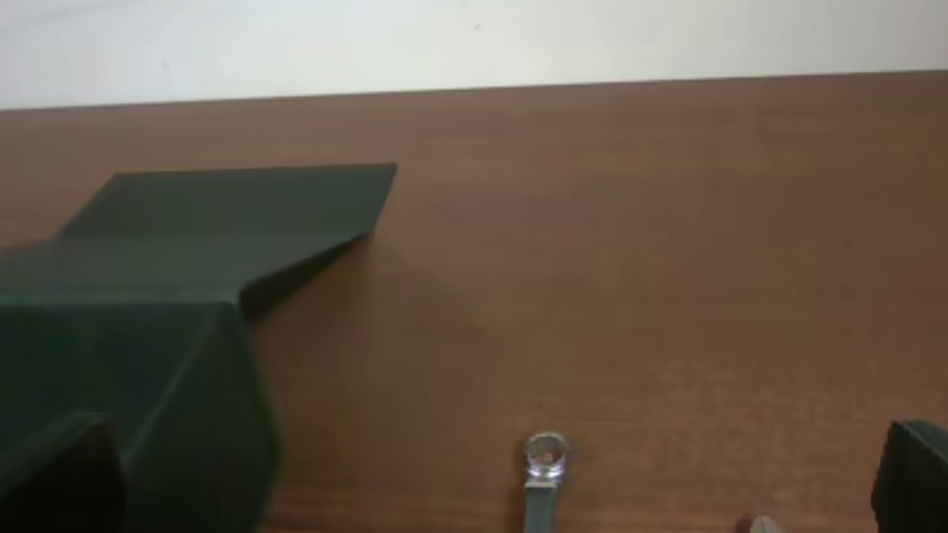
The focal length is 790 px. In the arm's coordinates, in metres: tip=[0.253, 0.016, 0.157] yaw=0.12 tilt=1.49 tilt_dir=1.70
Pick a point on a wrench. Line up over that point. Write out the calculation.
Wrench: at (536, 512)
Spot straight below the gripper: below the image
Error right in the image ≈ -0.002 m
Error up in the image ≈ 0.133 m
Image right, in the arm's axes = (cos(yaw), sin(yaw)) = (cos(0.12), sin(0.12)) = (0.993, 0.120)
Image up, in the arm's axes = (-sin(yaw), cos(yaw)) = (-0.120, 0.993)
Move = error right × image right + error up × image up = -0.002 × (0.993, 0.120) + 0.133 × (-0.120, 0.993) = (-0.018, 0.132) m
Target = tip + move = (0.253, 0.016) + (-0.018, 0.132) = (0.235, 0.148) m
Distance to move = √((-0.018)² + 0.132²) = 0.133 m
Lined up before the move (within 0.02 m)? 0.133 ≥ 0.02, so no
